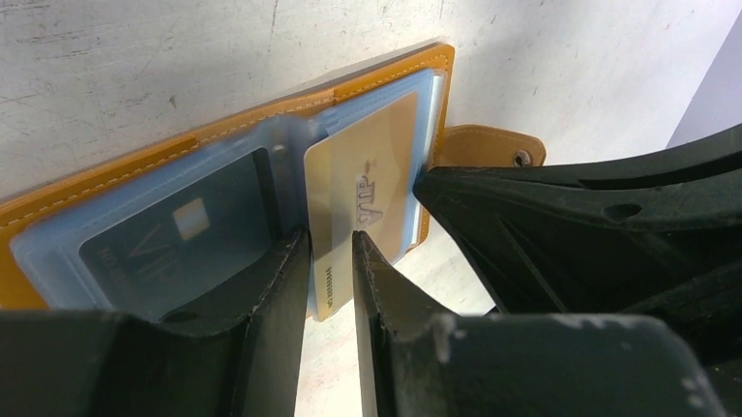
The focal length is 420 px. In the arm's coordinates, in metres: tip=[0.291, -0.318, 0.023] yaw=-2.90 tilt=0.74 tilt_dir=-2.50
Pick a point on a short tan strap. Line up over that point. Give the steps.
Short tan strap: pixel (478, 145)
Where the gripper would land: (325, 234)
Gap right in the image ≈ 0.071 m
Gap up in the image ≈ 0.016 m
Image right, in the arm's axes = (cos(yaw), sin(yaw)) = (cos(-2.90), sin(-2.90)) = (-0.971, -0.239)
Image up, in the arm's axes = (-sin(yaw), cos(yaw)) = (0.239, -0.971)
Move = gap right × image right + gap up × image up = 0.071 × (-0.971, -0.239) + 0.016 × (0.239, -0.971) = (-0.065, -0.033) m
Goal = tip + move = (0.291, -0.318) + (-0.065, -0.033) = (0.226, -0.351) m
Distance to move = √((-0.065)² + (-0.033)²) = 0.073 m
Lined up already (within 0.02 m)? 0.073 ≥ 0.02, so no
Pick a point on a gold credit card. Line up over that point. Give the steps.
Gold credit card: pixel (359, 163)
Where the gripper would land: (325, 234)
Gap right in the image ≈ 0.017 m
Gap up in the image ≈ 0.023 m
Image right, in the arm's axes = (cos(yaw), sin(yaw)) = (cos(-2.90), sin(-2.90)) = (-0.971, -0.239)
Image up, in the arm's axes = (-sin(yaw), cos(yaw)) = (0.239, -0.971)
Move = gap right × image right + gap up × image up = 0.017 × (-0.971, -0.239) + 0.023 × (0.239, -0.971) = (-0.011, -0.026) m
Goal = tip + move = (0.291, -0.318) + (-0.011, -0.026) = (0.280, -0.344) m
Distance to move = √((-0.011)² + (-0.026)²) = 0.028 m
Lined up already (within 0.02 m)? 0.028 ≥ 0.02, so no
